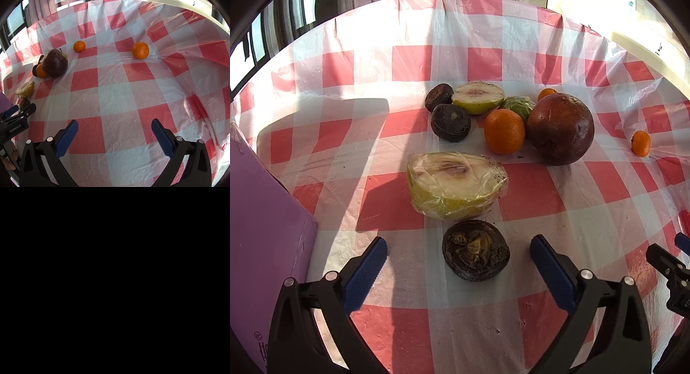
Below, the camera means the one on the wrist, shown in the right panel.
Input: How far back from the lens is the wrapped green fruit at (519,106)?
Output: In this image, the depth of the wrapped green fruit at (519,106) is roughly 165 millimeters.
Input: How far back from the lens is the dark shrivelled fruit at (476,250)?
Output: In this image, the depth of the dark shrivelled fruit at (476,250) is roughly 92 millimeters.
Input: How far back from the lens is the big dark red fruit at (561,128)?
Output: In this image, the depth of the big dark red fruit at (561,128) is roughly 119 millimeters.
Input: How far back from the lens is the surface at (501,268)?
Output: In this image, the depth of the surface at (501,268) is roughly 93 millimeters.
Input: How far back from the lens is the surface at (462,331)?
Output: In this image, the depth of the surface at (462,331) is roughly 82 millimeters.
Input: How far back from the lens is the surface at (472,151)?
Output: In this image, the depth of the surface at (472,151) is roughly 166 millimeters.
